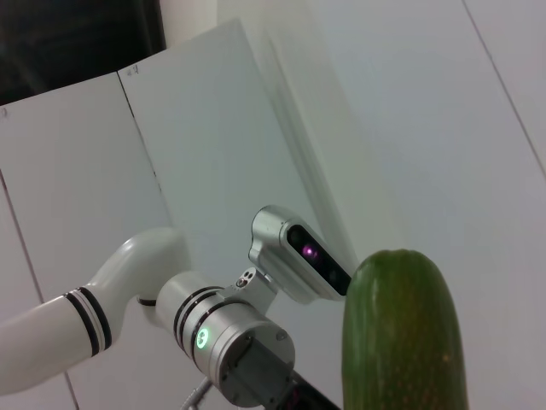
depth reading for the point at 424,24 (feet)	1.9
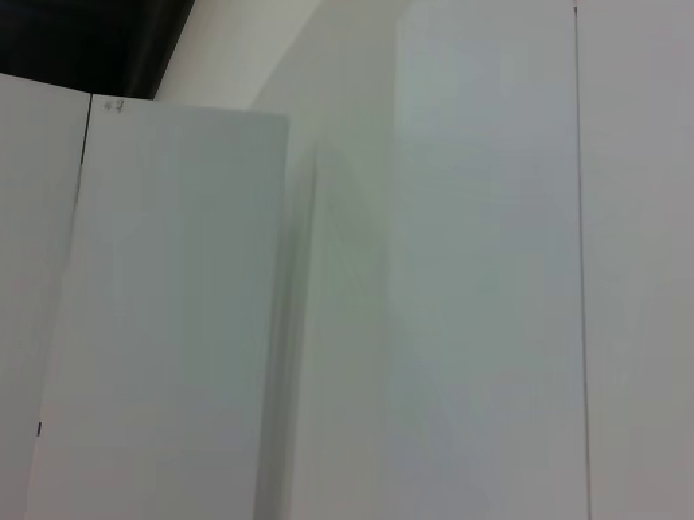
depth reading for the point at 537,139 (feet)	2.4
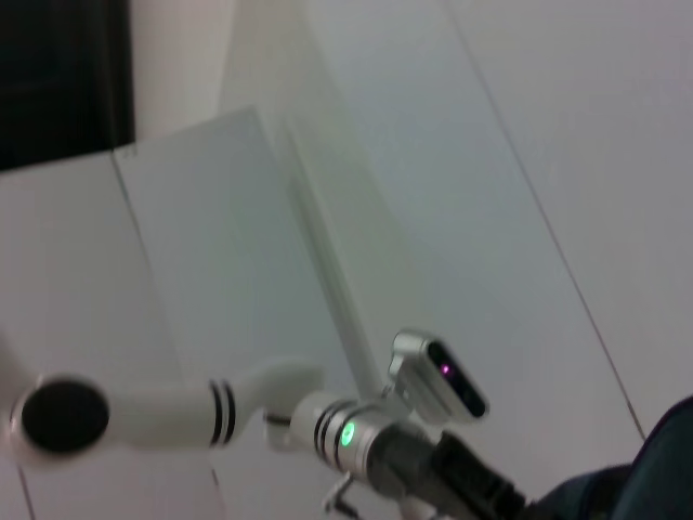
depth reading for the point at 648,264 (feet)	2.2
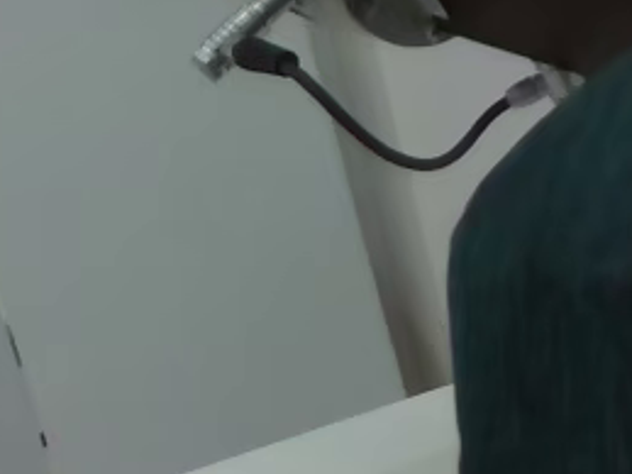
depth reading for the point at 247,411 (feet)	4.6
